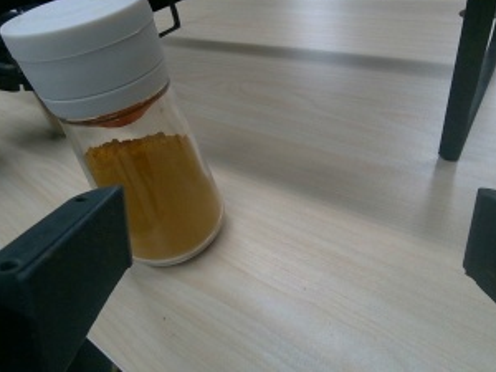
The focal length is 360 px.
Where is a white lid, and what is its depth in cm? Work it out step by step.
Location: (81, 42)
Endpoints: (25, 75), (156, 31)
Size in the image = sqrt((156 - 25)^2 + (75 - 31)^2) = 138 px
True size: about 4.5 cm
Distance from the camera = focal length * true size / size in the image = 360 * 4.5 / 138 = 11.7 cm
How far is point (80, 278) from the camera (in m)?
0.07
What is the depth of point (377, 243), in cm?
17.3
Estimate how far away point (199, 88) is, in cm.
33.8
